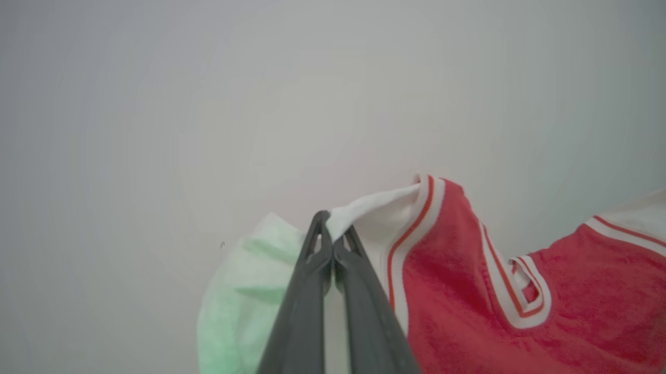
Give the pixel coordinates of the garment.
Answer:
(469, 290)

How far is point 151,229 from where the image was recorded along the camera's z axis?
258 millimetres

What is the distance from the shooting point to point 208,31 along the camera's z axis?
238mm
